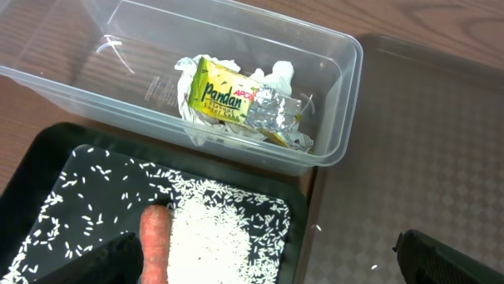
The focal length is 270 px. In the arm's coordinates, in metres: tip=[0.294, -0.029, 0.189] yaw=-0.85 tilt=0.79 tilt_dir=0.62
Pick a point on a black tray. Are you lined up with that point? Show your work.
Black tray: pixel (49, 158)
Where the gripper would land if lowered vertically: (245, 243)
Offset right in the image ≈ -0.201 m
Offset up in the image ≈ 0.078 m
Image right, in the arm's axes = (cos(yaw), sin(yaw)) = (cos(-0.85), sin(-0.85)) = (0.660, -0.751)
Image up, in the arm's axes = (-sin(yaw), cos(yaw)) = (0.751, 0.660)
Move = offset right × image right + offset up × image up = -0.201 × (0.660, -0.751) + 0.078 × (0.751, 0.660) = (-0.074, 0.202) m
Target = tip + move = (0.294, -0.029) + (-0.074, 0.202) = (0.220, 0.173) m
Length of the move = √((-0.074)² + 0.202²) = 0.215 m
Lined up (within 0.02 m)? 0.215 ≥ 0.02, so no
